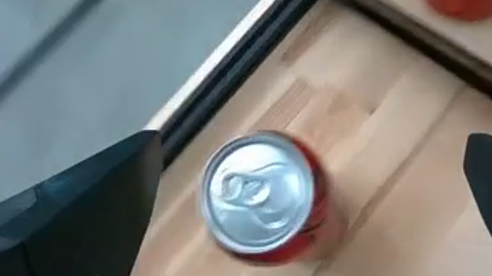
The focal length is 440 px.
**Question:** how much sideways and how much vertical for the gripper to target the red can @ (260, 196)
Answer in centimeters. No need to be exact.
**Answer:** 2 cm left, 7 cm down.

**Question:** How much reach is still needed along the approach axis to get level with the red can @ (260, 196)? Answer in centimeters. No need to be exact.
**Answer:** About 7 cm.

